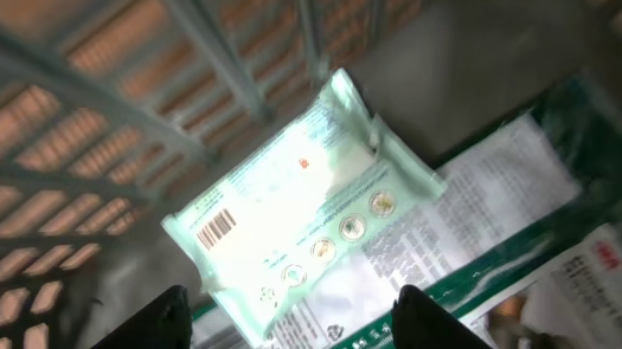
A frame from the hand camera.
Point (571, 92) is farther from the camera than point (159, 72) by 10.8cm.
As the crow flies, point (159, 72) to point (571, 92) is 22.0cm.
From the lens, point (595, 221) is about 21.0cm away.
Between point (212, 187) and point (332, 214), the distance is 6.7cm.
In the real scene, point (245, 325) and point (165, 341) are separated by 13.8cm, point to point.
